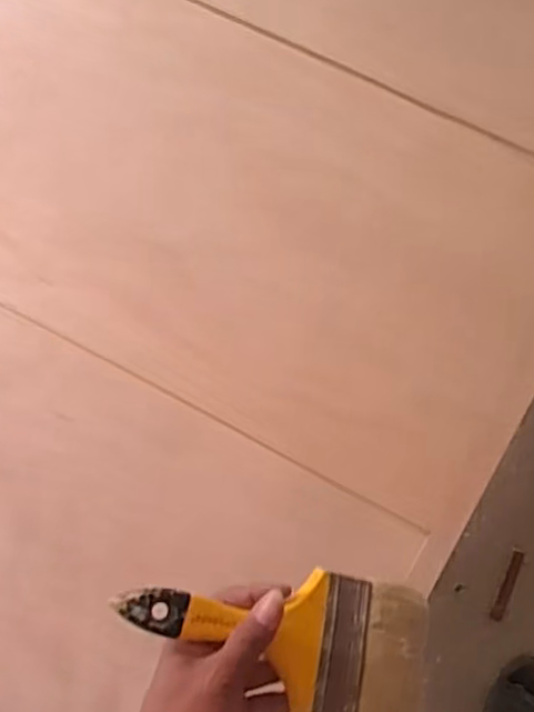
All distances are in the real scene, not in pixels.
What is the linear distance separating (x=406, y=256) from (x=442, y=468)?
172mm

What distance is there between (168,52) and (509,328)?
0.36m

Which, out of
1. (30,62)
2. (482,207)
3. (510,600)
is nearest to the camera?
(482,207)

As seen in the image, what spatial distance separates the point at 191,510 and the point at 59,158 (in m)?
0.31

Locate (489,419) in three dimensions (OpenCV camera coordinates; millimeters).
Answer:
(171, 49, 578)

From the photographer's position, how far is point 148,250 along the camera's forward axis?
25.55 inches

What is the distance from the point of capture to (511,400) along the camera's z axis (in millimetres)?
577

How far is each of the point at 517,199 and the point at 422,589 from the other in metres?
0.31

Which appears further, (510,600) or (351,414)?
(510,600)

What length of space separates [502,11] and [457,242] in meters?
0.18

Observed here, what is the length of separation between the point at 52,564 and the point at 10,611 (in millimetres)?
48

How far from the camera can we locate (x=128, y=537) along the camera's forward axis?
628 mm

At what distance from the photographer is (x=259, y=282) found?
641 millimetres

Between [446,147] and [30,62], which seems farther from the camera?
[30,62]

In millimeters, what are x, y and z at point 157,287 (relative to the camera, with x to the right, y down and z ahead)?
(-89, -54, 648)

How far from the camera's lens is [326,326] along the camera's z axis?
631 mm

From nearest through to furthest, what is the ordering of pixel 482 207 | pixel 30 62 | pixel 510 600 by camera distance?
pixel 482 207, pixel 30 62, pixel 510 600

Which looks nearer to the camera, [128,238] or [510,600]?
[128,238]

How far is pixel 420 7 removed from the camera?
0.65m

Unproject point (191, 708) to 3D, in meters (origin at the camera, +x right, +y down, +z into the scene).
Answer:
(-0.045, 0.207, 0.434)

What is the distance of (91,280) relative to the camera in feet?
2.16

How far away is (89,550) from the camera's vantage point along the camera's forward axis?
2.046 feet

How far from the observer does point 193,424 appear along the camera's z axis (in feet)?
2.10
